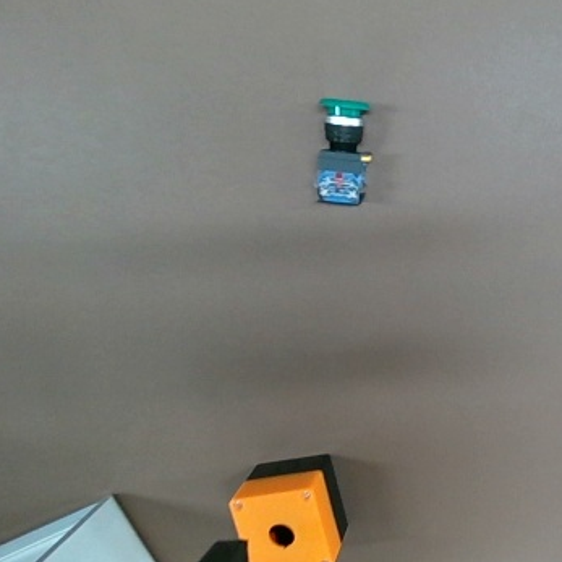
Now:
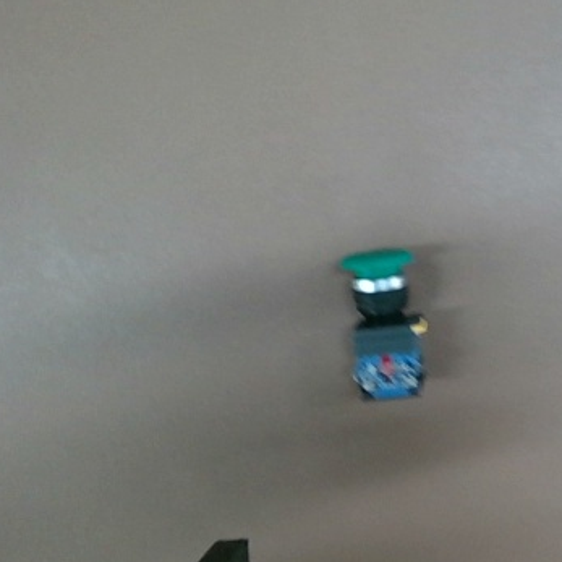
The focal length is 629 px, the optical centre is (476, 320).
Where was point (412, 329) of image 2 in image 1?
[361, 158]
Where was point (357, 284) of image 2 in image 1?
[327, 117]
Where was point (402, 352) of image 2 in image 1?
[351, 173]
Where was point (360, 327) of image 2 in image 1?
[325, 150]
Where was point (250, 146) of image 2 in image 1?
[271, 4]
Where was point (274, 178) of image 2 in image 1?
[284, 31]
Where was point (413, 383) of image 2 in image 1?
[355, 196]
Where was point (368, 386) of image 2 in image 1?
[323, 192]
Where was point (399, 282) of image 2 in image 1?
[357, 122]
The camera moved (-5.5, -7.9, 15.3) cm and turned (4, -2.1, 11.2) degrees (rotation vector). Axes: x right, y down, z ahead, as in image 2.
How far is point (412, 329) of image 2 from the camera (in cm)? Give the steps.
In image 1: (361, 158)
Lens distortion: small
Without the rotation = (361, 158) rotated by (-4, 2.1, -11.2) degrees = (362, 227)
Disparity in y = 227 − 329 = -102 px
Pixels from centre = 227 − 320 = -93 px
Depth = (focal length × move down − pixels from centre × move ahead) / disparity = (629 × (-7.9) − (-93) × 15.3) / (-102) = (-4969.1 − (-1422.9)) / (-102) = -3546.2 / (-102) = 34.8 cm
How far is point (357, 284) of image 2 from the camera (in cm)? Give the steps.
In image 1: (327, 117)
Lens distortion: small
Without the rotation = (327, 117) rotated by (-4, 2.1, -11.2) degrees = (322, 195)
Disparity in y = 195 − 284 = -89 px
Pixels from centre = 195 − 320 = -125 px
Depth = (focal length × move down − pixels from centre × move ahead) / disparity = (629 × (-7.9) − (-125) × 15.3) / (-89) = (-4969.1 − (-1912.5)) / (-89) = -3056.6 / (-89) = 34.3 cm
